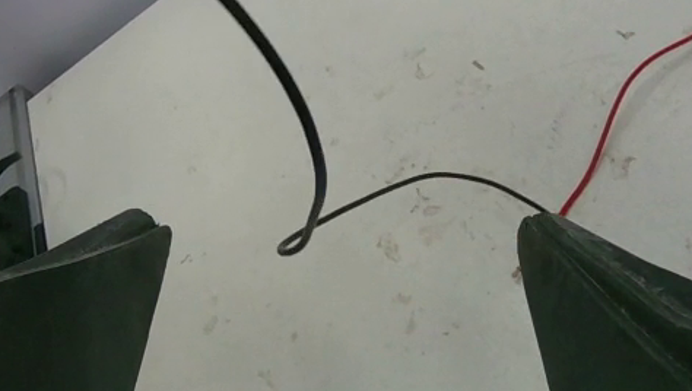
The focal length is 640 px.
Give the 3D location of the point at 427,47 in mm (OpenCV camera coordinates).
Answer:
(59, -107, 451)

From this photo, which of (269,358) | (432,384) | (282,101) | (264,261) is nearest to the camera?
(432,384)

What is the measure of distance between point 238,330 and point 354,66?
212 mm

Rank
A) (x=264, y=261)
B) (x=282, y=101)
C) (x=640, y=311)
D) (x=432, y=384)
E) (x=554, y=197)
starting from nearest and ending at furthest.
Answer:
(x=640, y=311), (x=432, y=384), (x=554, y=197), (x=264, y=261), (x=282, y=101)

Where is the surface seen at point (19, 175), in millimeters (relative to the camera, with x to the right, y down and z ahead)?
(-312, -19, 606)

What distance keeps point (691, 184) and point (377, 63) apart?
9.22 inches

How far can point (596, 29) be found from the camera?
0.39 meters

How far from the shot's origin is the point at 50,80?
73.7 cm

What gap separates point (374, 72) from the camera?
1.516ft

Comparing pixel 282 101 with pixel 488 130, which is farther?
pixel 282 101

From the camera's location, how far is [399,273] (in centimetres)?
36.0

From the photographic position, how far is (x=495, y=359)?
0.31m

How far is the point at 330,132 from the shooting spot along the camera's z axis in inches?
17.61

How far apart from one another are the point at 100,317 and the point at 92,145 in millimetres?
513

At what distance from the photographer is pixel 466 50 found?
431 millimetres

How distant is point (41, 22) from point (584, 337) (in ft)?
2.38

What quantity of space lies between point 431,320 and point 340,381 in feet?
0.19

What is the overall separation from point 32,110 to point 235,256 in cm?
39.2

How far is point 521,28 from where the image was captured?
0.42 meters

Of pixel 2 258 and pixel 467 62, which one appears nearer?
pixel 467 62

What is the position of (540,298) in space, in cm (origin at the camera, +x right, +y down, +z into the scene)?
(4.2, 2.2, 13.7)

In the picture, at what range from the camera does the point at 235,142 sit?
1.608 ft
